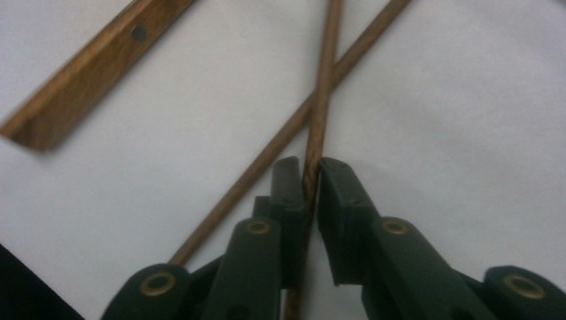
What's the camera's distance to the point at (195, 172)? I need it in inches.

4.5in

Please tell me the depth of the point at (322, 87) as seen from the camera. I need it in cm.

11.6cm

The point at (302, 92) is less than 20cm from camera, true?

Yep

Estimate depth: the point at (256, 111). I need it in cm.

11.8cm

